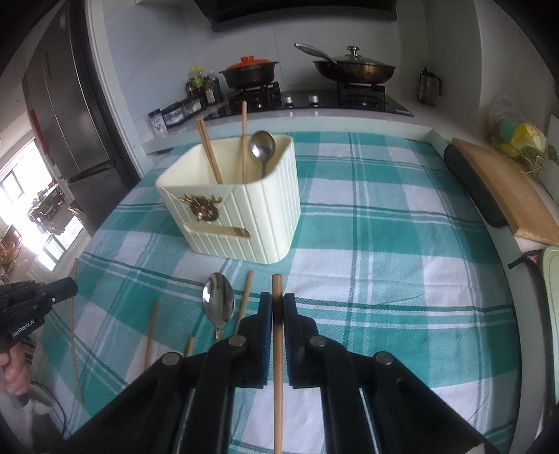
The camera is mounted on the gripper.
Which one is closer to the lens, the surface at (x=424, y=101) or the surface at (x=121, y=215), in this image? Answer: The surface at (x=121, y=215) is the nearer one.
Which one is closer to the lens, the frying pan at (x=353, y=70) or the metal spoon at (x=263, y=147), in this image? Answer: The metal spoon is the nearer one.
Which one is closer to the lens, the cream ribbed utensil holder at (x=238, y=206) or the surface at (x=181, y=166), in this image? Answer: The cream ribbed utensil holder at (x=238, y=206) is the nearer one.
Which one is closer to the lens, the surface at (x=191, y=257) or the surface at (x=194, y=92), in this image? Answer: The surface at (x=191, y=257) is the nearer one.
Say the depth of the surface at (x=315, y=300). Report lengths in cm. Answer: About 24.0 centimeters.
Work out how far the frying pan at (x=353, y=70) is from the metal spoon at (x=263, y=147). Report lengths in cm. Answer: It comes to 57.1 centimeters.
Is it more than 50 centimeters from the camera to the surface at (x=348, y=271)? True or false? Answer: False.
